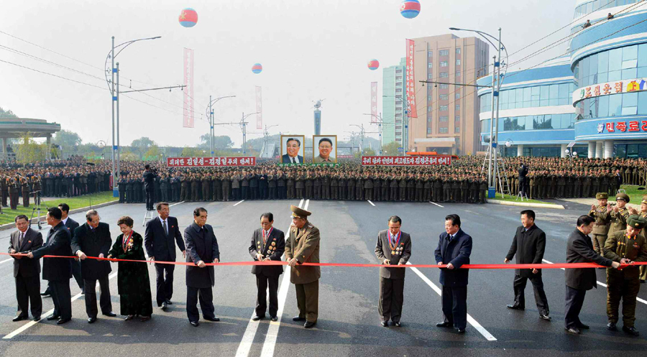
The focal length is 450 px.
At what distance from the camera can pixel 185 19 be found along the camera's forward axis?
30.0m

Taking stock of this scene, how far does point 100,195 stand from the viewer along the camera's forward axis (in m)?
27.8

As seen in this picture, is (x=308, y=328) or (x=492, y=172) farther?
(x=492, y=172)

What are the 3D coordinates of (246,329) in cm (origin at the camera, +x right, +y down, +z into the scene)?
(-110, 218, 652)

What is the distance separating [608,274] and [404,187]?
61.3 feet

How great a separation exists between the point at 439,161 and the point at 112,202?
73.1 ft

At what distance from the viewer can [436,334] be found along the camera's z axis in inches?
250

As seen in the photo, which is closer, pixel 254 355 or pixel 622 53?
pixel 254 355

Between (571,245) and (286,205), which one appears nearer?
(571,245)

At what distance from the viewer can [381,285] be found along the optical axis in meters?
6.78

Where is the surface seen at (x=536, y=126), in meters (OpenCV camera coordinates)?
(29.16, -7.18, 61.84)

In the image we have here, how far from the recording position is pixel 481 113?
7169 centimetres

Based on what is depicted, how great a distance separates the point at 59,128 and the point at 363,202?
64.7m

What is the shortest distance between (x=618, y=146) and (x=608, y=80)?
7563mm

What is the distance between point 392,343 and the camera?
602 cm

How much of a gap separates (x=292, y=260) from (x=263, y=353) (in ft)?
4.34

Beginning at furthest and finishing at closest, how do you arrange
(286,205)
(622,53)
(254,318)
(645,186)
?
1. (622,53)
2. (645,186)
3. (286,205)
4. (254,318)

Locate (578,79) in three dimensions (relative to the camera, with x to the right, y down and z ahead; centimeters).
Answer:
(2477, -964, 4394)

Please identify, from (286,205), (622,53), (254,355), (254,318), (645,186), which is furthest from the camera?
(622,53)

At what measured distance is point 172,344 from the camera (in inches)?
236

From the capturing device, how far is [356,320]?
6898 mm

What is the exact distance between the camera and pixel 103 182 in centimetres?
3089

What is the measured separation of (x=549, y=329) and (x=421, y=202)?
60.9ft
